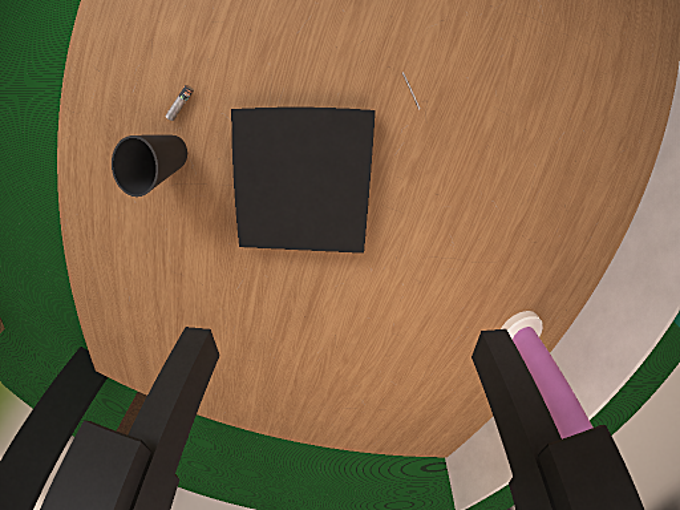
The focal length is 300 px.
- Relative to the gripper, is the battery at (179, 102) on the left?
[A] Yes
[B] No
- A
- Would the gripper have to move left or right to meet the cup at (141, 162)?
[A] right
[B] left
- B
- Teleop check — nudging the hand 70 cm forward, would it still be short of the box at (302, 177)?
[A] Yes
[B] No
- B
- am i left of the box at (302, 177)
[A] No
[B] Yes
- A
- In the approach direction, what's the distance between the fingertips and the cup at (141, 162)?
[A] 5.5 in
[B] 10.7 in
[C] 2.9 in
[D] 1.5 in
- B
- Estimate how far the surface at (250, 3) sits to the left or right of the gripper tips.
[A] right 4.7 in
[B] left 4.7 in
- B
